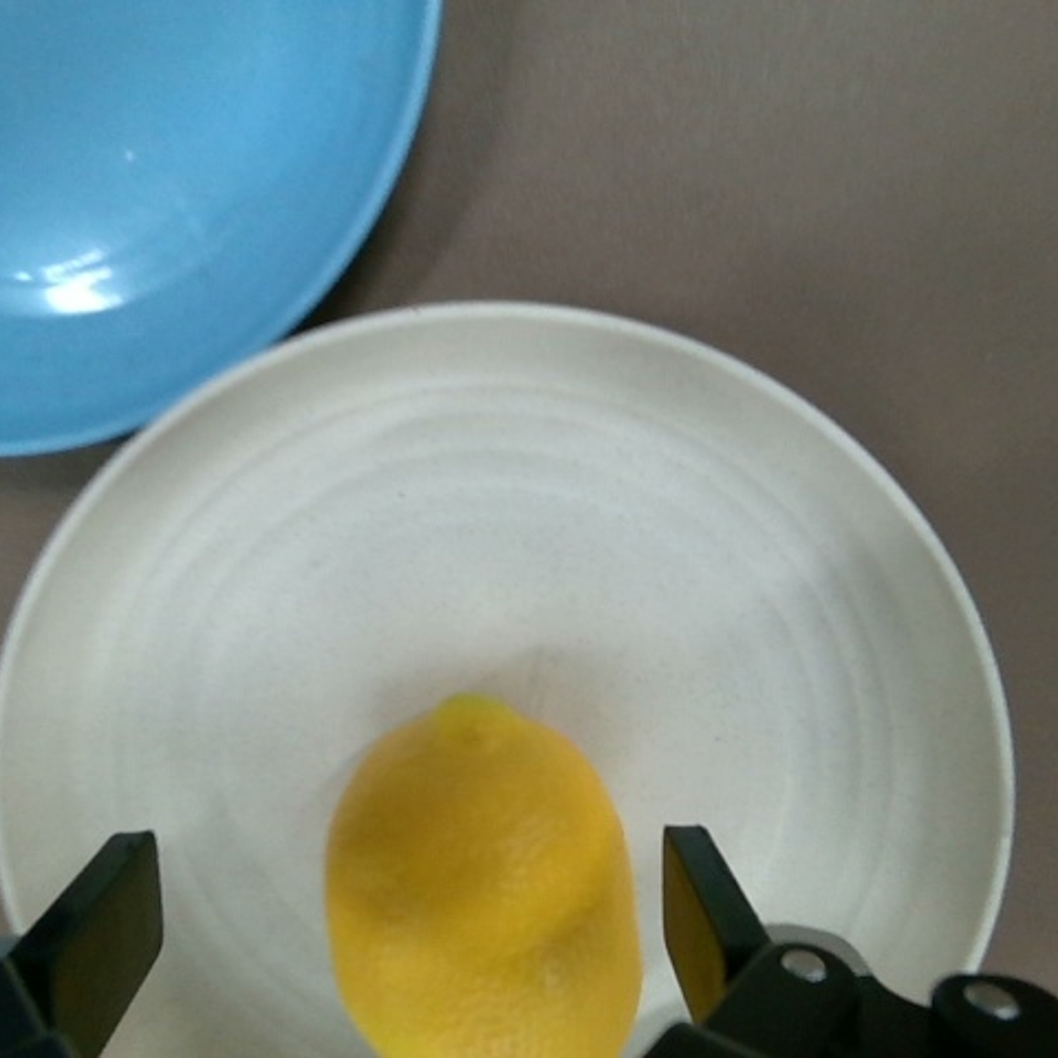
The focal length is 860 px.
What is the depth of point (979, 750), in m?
0.182
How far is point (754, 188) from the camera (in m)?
0.194
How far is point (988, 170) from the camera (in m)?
0.190
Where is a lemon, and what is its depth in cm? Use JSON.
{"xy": [486, 902], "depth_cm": 14.6}
